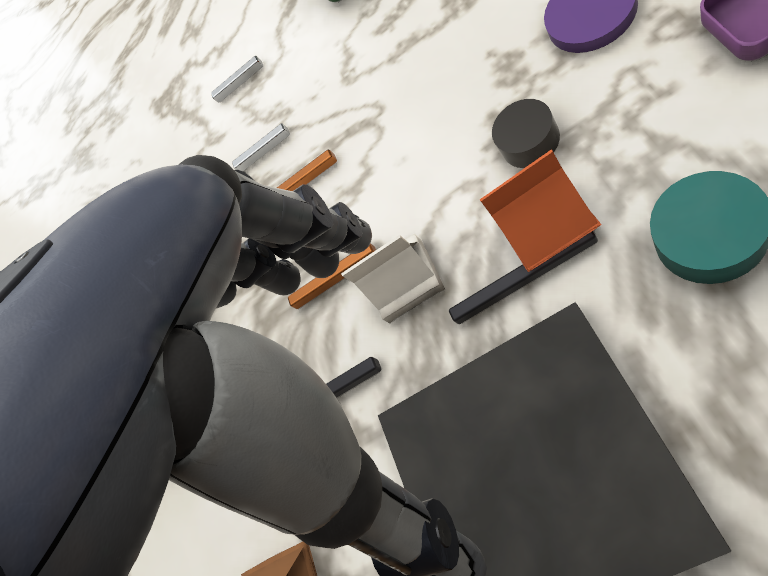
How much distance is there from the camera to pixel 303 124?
519 mm

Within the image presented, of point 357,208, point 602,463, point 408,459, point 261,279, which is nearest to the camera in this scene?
point 261,279

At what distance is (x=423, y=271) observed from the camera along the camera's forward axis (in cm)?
38.9

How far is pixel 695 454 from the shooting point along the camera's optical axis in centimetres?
29.7

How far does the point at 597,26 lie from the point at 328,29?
0.252m

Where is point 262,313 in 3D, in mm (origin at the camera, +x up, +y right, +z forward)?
(-20, -96, 470)

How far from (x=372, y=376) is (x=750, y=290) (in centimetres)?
22.7

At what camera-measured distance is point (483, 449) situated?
0.337 meters

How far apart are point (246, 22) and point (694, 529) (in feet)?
1.922

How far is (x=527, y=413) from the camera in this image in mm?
332

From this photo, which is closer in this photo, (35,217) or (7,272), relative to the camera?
(7,272)

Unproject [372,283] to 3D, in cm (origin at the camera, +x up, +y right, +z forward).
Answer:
(0.3, -0.8, 39.2)

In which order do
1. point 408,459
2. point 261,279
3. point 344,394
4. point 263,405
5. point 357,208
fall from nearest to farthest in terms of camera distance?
1. point 263,405
2. point 261,279
3. point 408,459
4. point 344,394
5. point 357,208

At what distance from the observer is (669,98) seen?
0.363m

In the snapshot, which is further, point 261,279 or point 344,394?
point 344,394

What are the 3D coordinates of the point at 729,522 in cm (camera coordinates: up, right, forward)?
(-11.1, 16.3, 28.1)

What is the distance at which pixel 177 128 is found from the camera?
61.1 cm

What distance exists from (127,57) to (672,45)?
60.6cm

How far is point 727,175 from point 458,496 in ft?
0.739

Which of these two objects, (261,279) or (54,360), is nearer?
(54,360)

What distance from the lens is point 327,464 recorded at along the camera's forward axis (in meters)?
0.110

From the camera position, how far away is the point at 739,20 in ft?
1.166

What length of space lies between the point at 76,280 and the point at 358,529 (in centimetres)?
7.3
